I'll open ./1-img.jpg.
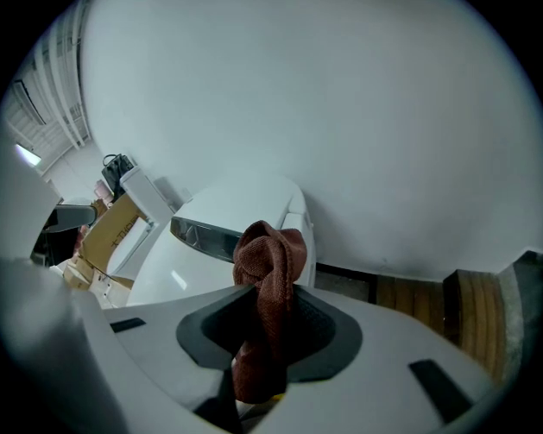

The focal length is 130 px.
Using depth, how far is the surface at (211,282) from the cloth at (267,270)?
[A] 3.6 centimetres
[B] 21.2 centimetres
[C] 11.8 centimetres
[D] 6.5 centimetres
[C] 11.8 centimetres
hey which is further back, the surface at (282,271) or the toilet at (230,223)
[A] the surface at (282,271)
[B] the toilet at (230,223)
[B] the toilet at (230,223)
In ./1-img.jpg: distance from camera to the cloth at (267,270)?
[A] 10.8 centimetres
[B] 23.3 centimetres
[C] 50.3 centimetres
[A] 10.8 centimetres
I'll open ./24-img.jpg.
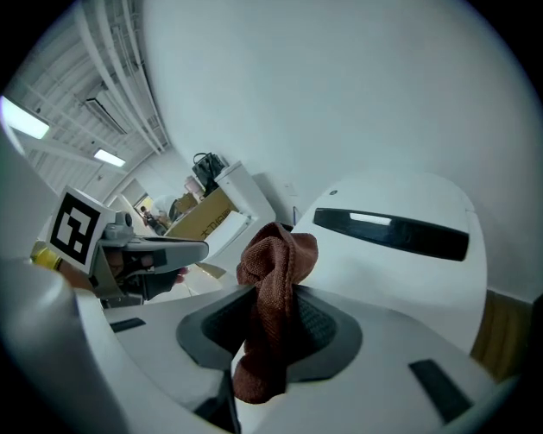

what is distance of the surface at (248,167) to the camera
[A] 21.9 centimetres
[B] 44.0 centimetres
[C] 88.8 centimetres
[C] 88.8 centimetres
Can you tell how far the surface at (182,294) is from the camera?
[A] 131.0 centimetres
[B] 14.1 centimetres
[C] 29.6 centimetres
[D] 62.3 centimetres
[A] 131.0 centimetres
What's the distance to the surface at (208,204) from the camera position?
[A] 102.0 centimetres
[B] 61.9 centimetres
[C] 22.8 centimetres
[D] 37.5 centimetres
[A] 102.0 centimetres
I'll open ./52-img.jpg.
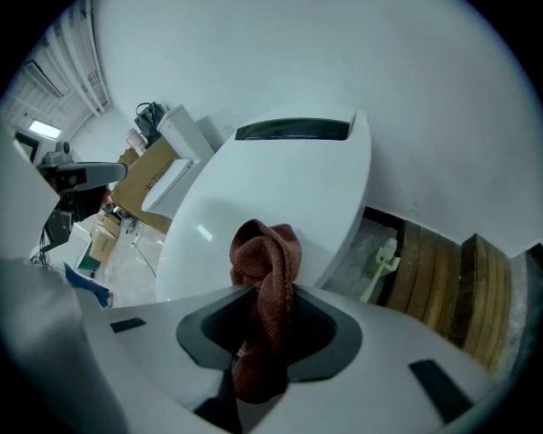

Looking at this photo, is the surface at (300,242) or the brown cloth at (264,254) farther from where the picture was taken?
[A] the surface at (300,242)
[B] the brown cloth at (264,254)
[A] the surface at (300,242)
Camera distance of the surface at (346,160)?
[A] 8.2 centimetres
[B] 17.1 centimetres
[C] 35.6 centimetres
[B] 17.1 centimetres
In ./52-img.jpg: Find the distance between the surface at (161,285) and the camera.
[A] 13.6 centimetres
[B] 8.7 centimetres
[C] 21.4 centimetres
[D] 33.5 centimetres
[C] 21.4 centimetres
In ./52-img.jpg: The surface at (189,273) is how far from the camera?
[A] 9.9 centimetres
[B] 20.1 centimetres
[B] 20.1 centimetres
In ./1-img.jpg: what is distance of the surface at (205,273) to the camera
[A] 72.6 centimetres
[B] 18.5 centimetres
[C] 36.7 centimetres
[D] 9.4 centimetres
[B] 18.5 centimetres
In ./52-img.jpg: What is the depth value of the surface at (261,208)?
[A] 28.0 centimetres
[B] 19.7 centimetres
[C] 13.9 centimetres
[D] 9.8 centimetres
[B] 19.7 centimetres
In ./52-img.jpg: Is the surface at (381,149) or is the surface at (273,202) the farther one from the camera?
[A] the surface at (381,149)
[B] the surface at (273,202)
[A] the surface at (381,149)
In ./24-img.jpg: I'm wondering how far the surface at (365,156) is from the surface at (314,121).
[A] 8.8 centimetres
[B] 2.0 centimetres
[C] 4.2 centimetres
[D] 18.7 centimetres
[D] 18.7 centimetres
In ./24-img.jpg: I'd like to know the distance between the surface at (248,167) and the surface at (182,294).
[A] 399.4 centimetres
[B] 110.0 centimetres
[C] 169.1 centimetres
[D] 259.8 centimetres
[C] 169.1 centimetres
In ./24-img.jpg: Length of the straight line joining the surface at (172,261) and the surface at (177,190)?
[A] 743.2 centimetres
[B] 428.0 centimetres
[B] 428.0 centimetres
